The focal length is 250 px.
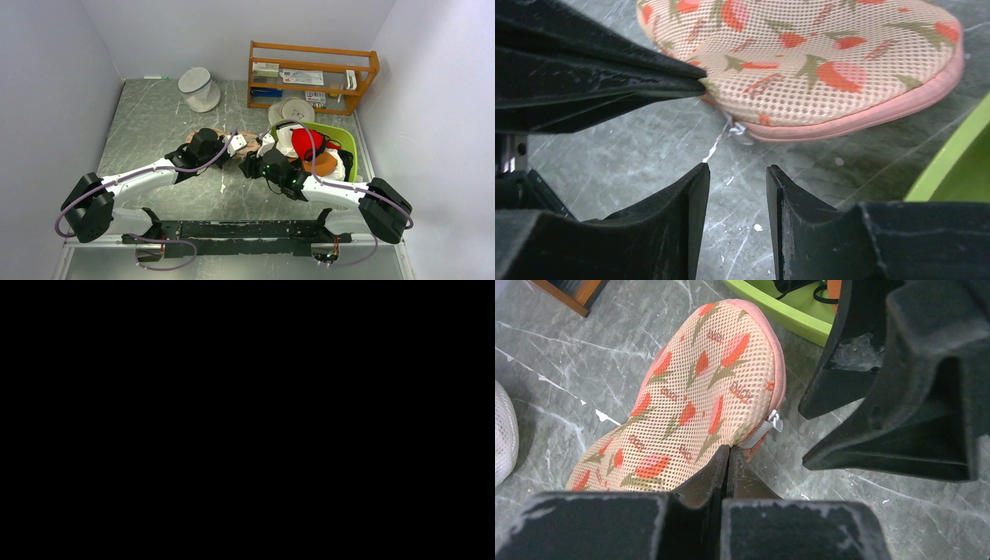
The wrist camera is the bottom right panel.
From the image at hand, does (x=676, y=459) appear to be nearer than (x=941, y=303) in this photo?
No

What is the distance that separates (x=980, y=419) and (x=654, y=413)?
0.209 m

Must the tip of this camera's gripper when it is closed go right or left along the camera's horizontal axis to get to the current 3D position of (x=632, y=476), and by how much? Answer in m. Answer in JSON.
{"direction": "left", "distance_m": 0.081}

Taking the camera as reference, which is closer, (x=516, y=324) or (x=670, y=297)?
(x=670, y=297)

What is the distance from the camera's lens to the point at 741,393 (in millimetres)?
146

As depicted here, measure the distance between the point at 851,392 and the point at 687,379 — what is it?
12.8cm

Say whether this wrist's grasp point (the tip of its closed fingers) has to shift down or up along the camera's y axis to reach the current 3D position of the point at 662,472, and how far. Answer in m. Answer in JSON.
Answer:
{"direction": "down", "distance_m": 0.022}

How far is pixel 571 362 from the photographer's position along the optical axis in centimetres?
34.4

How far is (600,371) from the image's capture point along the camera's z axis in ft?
1.086

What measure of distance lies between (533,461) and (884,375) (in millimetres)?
412

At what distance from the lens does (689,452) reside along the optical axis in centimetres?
18.9

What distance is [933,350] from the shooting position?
0.162ft

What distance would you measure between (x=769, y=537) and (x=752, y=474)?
68mm

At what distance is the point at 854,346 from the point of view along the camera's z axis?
0.407 ft

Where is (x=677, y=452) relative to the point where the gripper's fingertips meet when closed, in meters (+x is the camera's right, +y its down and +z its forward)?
(-0.044, 0.006, 0.047)

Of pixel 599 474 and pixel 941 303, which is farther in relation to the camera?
pixel 599 474

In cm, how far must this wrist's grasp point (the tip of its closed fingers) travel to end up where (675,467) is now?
6.3

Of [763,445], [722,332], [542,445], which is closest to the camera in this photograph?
[722,332]

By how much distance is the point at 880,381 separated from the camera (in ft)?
0.272

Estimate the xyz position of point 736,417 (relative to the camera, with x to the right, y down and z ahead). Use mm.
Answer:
(-3, -2, 143)

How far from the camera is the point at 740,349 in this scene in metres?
0.160

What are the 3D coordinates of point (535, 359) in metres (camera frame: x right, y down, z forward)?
(-0.297, -0.089, 0.358)

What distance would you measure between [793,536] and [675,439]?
0.182 meters

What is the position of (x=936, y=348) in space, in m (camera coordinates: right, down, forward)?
(0.038, -0.014, 0.049)

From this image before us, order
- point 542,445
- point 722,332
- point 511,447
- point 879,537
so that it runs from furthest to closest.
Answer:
1. point 542,445
2. point 511,447
3. point 722,332
4. point 879,537

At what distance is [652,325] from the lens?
0.326 meters

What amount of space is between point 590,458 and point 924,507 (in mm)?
326
